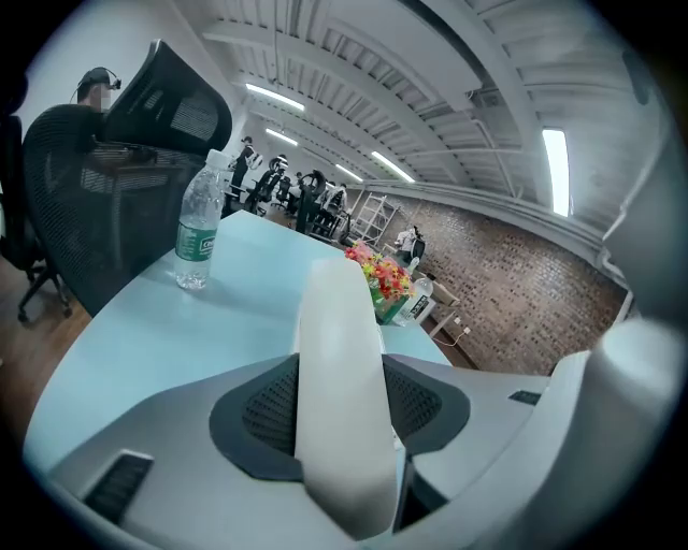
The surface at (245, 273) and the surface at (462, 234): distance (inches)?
154.9 inches
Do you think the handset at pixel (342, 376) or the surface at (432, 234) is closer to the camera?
the handset at pixel (342, 376)
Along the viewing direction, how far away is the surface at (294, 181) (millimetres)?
4636 millimetres
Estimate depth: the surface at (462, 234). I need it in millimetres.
2989 millimetres
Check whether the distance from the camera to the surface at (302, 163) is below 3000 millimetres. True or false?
false
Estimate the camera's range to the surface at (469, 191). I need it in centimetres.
253.4 centimetres
